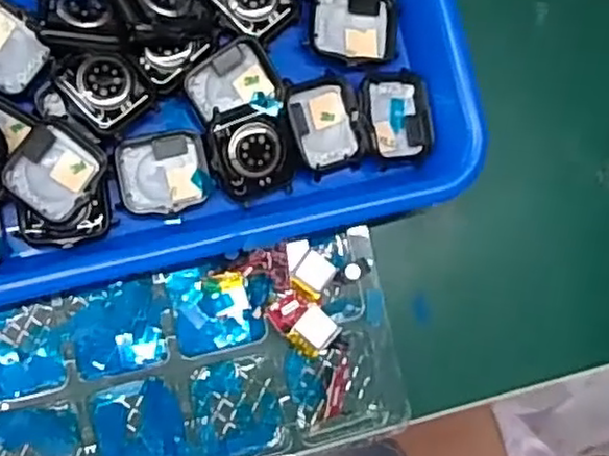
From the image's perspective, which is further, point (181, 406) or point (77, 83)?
point (181, 406)

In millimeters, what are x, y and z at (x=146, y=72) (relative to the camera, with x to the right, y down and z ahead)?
(-72, -70, 321)

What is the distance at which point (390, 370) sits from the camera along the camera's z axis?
36.1 cm

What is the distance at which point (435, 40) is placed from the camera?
0.358 m

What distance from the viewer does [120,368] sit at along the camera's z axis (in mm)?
330

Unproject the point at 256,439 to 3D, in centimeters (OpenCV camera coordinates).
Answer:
(-2.4, 10.4, 34.6)

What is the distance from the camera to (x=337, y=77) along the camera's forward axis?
13.86 inches

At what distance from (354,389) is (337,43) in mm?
169

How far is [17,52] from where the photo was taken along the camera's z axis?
1.050 feet

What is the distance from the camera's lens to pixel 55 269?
0.315m

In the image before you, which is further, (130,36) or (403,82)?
(403,82)

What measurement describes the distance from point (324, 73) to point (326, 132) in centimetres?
2.8

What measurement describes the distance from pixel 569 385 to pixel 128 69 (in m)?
0.660

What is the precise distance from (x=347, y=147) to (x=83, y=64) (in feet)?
0.425

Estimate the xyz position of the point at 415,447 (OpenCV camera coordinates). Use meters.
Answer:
(0.123, 0.248, 0.821)

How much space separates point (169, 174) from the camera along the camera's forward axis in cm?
33.1

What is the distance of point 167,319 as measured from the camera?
33.9cm

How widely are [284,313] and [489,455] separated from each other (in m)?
0.558

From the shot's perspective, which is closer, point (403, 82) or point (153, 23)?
point (153, 23)

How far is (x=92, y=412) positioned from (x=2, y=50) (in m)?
0.174

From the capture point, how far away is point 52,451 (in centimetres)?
32.2
